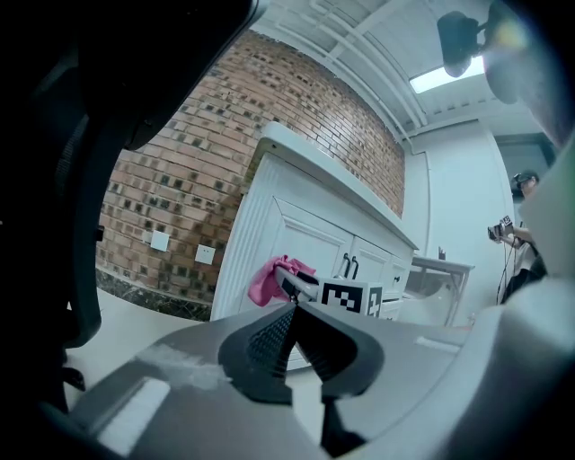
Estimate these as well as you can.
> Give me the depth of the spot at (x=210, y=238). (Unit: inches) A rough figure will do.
24 inches
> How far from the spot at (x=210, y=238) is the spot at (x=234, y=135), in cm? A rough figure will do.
58 centimetres
